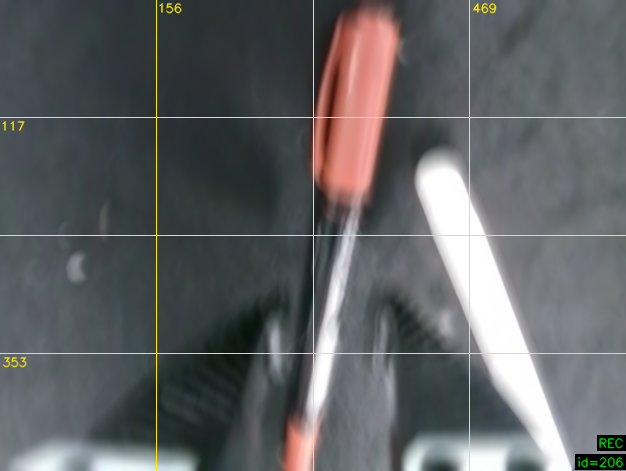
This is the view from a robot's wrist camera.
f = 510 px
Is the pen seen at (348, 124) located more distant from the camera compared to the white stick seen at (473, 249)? No
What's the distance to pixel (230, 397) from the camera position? 96mm
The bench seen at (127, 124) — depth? 133mm
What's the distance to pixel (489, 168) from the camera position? 136mm
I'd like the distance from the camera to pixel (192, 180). 138mm
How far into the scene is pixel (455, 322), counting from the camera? 155mm
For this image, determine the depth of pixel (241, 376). 102mm
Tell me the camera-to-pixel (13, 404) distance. 167mm
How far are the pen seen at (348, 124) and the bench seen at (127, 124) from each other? 57mm
